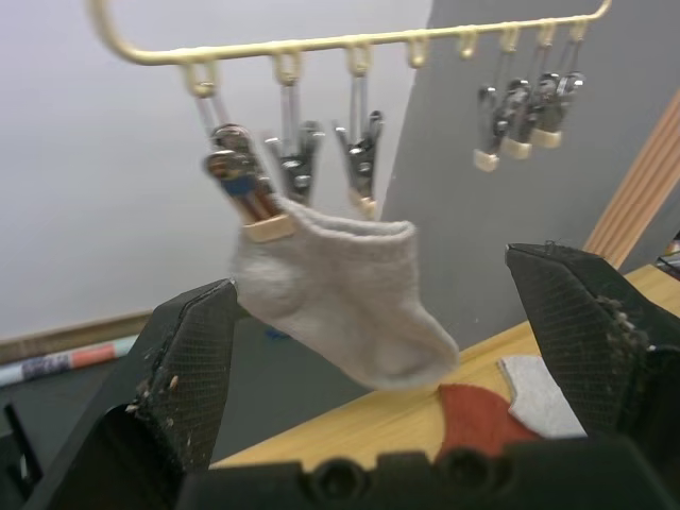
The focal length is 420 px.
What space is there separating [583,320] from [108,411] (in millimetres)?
80

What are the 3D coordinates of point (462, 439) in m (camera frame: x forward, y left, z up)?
(0.319, -0.093, -0.144)

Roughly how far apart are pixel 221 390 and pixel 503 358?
0.348m

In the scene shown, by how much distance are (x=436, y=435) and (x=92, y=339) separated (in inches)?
40.13

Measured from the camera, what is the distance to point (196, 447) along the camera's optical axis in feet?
0.235

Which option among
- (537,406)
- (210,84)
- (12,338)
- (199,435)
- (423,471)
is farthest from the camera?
(12,338)

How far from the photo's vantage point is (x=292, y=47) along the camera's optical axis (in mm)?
144

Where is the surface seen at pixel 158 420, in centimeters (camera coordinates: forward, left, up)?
(6.4, 2.8, -2.6)

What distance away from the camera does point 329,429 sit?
0.312 metres

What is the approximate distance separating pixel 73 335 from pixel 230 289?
44.55 inches

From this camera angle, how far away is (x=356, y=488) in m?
0.051

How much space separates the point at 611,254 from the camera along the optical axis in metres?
0.470

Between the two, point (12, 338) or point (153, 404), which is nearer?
point (153, 404)

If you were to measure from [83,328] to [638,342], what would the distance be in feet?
3.948

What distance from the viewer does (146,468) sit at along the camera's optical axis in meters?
0.065

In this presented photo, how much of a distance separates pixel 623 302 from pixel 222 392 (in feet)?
0.256

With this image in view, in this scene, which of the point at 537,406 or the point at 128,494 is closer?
the point at 128,494

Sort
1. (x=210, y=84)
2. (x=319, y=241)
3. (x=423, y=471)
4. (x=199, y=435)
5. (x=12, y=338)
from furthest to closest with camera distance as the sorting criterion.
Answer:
(x=12, y=338) > (x=319, y=241) > (x=210, y=84) > (x=199, y=435) > (x=423, y=471)

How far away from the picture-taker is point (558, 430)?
33.1cm

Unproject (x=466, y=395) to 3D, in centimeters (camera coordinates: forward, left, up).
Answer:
(34.7, -10.4, -12.0)

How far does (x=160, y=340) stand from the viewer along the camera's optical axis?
0.073 metres

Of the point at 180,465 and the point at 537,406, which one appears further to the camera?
the point at 537,406

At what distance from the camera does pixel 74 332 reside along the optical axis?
3.345 feet
